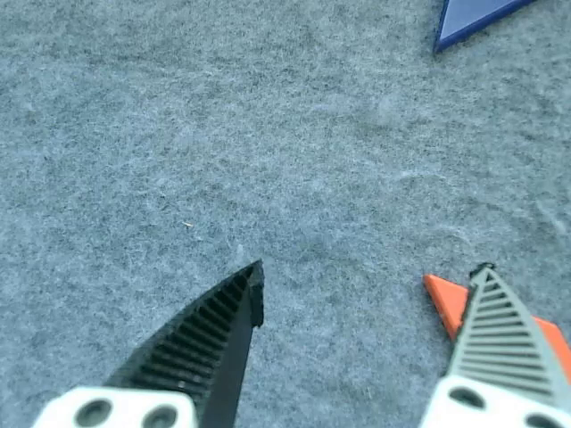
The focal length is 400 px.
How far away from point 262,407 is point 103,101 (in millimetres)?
155

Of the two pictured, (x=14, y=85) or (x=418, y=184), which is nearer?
(x=418, y=184)

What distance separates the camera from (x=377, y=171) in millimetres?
174

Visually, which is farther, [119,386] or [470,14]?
[470,14]

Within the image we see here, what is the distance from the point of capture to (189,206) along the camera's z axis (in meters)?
0.178

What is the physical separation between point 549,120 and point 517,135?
1.6 cm

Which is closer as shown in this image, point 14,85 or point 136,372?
point 136,372

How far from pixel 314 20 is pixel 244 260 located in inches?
4.69

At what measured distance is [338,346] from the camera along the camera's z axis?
159 millimetres

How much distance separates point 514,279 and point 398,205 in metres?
0.053

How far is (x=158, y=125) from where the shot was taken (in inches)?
7.40

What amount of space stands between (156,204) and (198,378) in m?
0.108

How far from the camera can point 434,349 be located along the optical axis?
0.512ft

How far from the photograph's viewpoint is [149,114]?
0.190 metres

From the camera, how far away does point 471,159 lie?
0.564 ft

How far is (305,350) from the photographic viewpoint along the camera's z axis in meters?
0.160

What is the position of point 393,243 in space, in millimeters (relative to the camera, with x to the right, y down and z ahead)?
(45, 12, 166)

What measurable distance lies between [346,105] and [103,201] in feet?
0.386

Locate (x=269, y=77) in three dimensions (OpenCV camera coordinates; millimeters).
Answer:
(-7, -64, 189)

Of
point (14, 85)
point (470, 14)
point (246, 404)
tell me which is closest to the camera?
point (246, 404)

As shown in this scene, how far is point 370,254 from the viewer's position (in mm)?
166

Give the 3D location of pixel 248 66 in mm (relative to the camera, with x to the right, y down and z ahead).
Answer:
(-17, -70, 191)

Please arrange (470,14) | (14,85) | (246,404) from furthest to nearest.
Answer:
(14,85), (470,14), (246,404)
